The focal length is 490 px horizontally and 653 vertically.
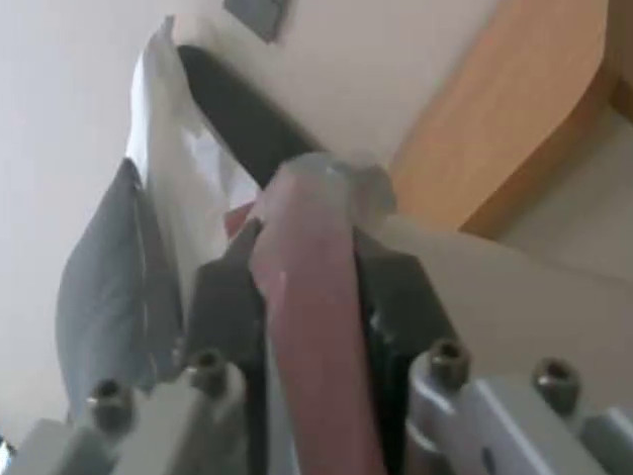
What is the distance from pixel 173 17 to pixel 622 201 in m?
0.673

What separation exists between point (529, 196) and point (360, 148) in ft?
1.571

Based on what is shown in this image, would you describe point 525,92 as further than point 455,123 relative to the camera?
No

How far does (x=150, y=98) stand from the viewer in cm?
77.6

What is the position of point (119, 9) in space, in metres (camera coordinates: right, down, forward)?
(-0.357, -0.311, 0.854)

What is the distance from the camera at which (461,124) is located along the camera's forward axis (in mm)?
518

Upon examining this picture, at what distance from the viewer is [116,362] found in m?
0.663

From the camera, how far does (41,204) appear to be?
52.49 inches

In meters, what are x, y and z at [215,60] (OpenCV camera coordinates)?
(-0.176, -0.229, 0.833)

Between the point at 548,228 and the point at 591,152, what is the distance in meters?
0.054

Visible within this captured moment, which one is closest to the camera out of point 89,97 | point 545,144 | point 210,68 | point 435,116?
point 545,144

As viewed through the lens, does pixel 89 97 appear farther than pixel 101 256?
Yes

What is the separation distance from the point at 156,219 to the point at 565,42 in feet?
1.986

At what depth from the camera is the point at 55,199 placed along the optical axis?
4.229ft

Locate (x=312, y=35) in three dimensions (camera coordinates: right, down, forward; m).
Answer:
(-0.008, -0.227, 0.743)

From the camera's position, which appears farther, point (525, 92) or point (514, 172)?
point (525, 92)

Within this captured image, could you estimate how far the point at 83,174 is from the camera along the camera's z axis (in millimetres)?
1171

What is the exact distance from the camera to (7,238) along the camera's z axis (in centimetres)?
154.0

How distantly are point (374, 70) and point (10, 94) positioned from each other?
0.905 metres

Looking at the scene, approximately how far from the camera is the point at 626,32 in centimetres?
32.0

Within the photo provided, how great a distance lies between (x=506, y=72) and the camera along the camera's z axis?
45.9cm

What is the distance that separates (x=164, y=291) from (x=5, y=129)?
783mm

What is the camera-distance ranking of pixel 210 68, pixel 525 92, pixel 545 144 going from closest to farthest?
1. pixel 545 144
2. pixel 525 92
3. pixel 210 68
